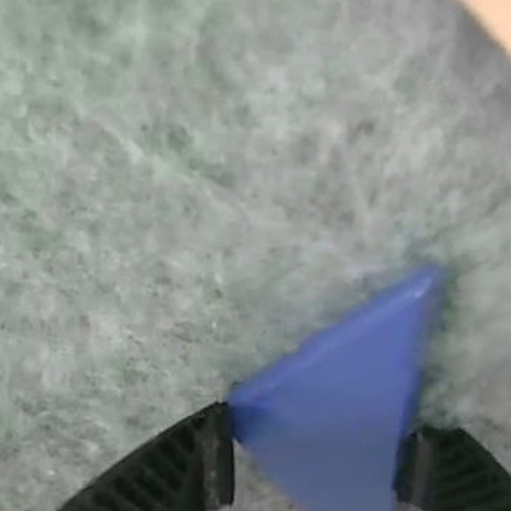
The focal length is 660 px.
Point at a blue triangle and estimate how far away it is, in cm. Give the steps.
Pixel: (322, 418)
Edge pixels: (231, 391), (410, 427)
Apparent size = sqrt((410 - 231)^2 + (427 - 391)^2) = 183 px
Physical size ≈ 3.2 cm
Depth = focal length * physical size / apparent size = 660 * 3.2 / 183 = 11.5 cm
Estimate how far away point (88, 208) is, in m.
0.110
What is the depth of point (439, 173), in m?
0.098
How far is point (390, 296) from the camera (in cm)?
10.4
